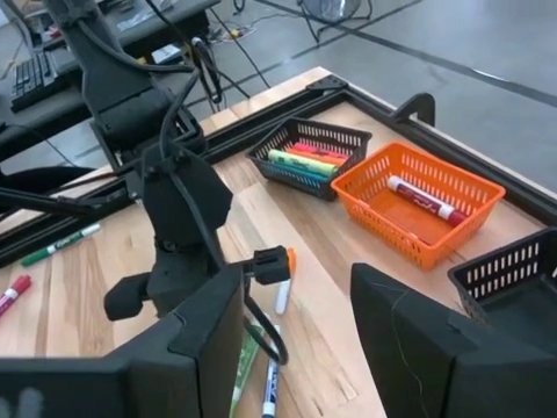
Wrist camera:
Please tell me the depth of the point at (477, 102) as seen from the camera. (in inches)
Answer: 80.9 inches
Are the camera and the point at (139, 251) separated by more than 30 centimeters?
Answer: yes
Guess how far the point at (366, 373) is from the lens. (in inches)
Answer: 13.7 inches
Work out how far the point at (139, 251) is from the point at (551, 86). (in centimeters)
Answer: 228.6 centimeters
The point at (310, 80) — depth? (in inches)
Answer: 31.0 inches
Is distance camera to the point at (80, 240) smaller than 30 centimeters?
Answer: no
